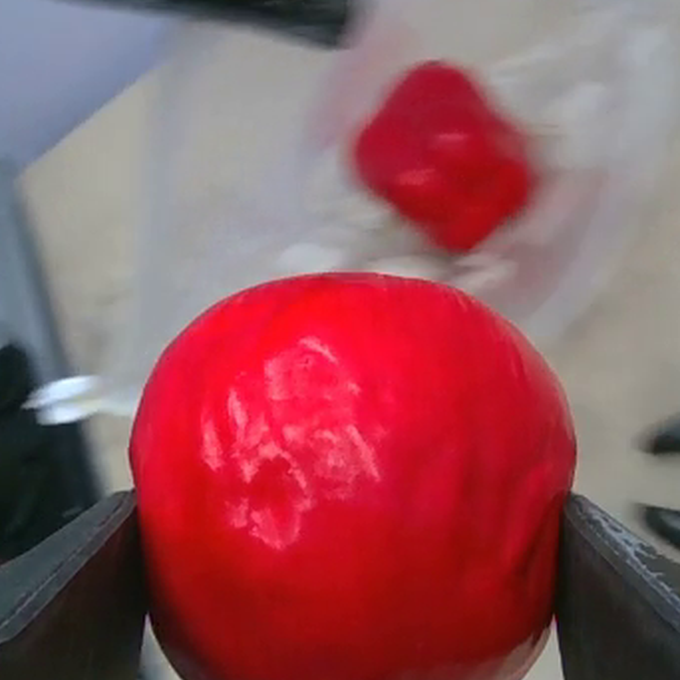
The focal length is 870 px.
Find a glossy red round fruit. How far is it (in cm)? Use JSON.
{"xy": [354, 436], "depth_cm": 11.6}
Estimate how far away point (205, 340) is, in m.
0.13
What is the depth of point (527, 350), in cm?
13.6
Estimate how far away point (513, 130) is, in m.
0.36
